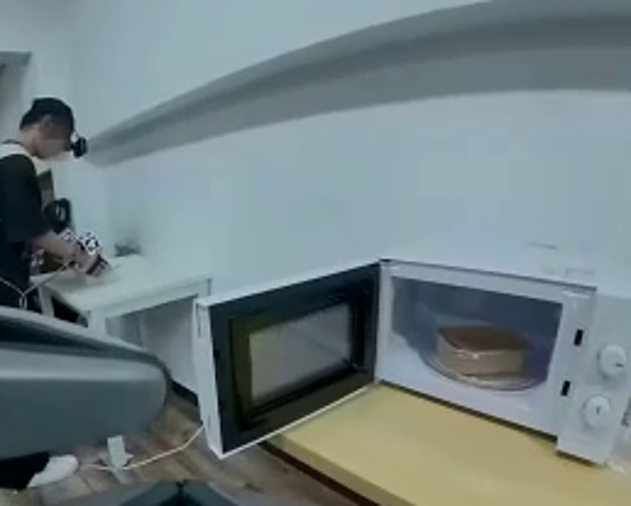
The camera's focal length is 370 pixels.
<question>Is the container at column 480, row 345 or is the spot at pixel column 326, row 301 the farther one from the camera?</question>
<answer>the container at column 480, row 345</answer>
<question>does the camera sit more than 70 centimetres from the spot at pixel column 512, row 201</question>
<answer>yes</answer>
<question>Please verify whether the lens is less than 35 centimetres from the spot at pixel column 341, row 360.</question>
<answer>no</answer>
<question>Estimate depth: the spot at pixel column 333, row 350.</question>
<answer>65.0 centimetres</answer>
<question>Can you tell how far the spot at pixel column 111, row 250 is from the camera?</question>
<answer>216.6 centimetres</answer>
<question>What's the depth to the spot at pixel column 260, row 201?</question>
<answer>140.7 centimetres</answer>
